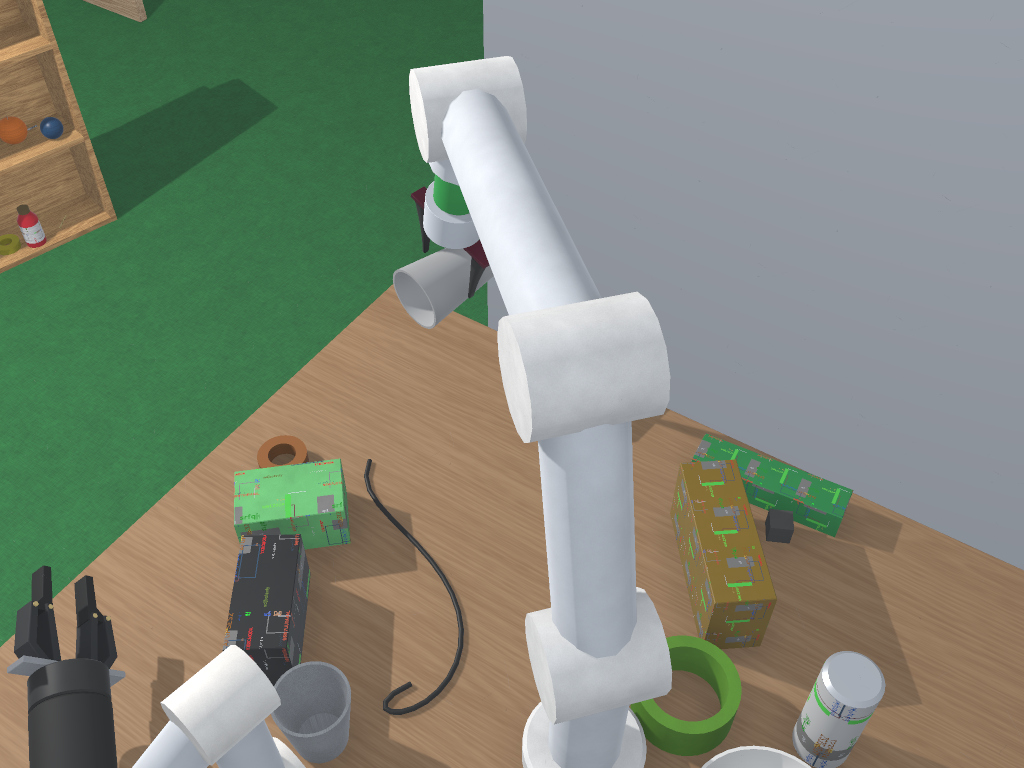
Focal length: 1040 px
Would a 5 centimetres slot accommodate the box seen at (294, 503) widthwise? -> Nope.
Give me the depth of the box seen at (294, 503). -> Approx. 109.7 centimetres.
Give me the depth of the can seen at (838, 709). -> Approx. 88.3 centimetres.
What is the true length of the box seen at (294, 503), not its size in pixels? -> Approx. 11.6 centimetres.
